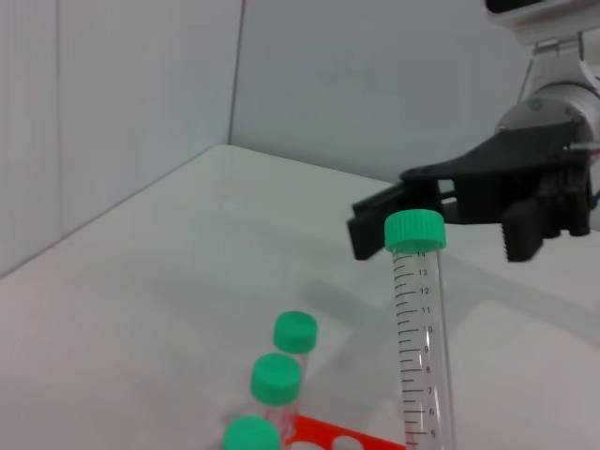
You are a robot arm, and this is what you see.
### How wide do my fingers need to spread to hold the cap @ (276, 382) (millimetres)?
20 millimetres.

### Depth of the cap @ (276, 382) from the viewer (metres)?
0.229 metres.

